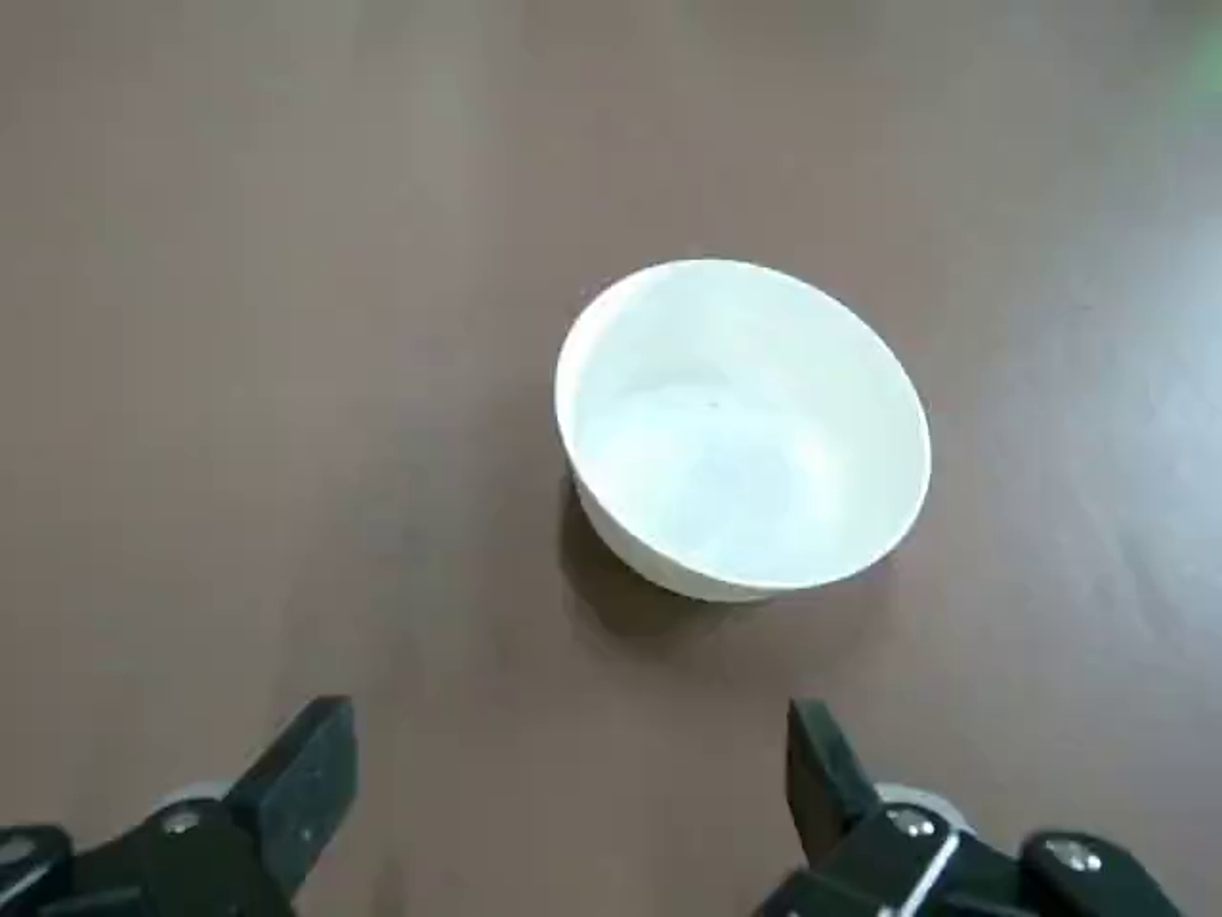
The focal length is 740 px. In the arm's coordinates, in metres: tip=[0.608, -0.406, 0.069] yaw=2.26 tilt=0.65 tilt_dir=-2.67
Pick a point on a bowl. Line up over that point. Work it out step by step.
Bowl: at (743, 453)
Spot straight below the gripper: (553, 753)
Offset right in the image ≈ 0.061 m
Offset up in the image ≈ 0.098 m
Image right, in the arm's axes = (cos(yaw), sin(yaw)) = (cos(2.26), sin(2.26)) = (-0.636, 0.772)
Image up, in the arm's axes = (-sin(yaw), cos(yaw)) = (-0.772, -0.636)
Move = offset right * image right + offset up * image up = 0.061 * (-0.636, 0.772) + 0.098 * (-0.772, -0.636) = (-0.114, -0.015) m
Goal = tip + move = (0.608, -0.406) + (-0.114, -0.015) = (0.494, -0.421) m
Length of the move = sqrt((-0.114)^2 + (-0.015)^2) = 0.115 m
Already lined up (within 0.02 m)? 0.115 >= 0.02, so no
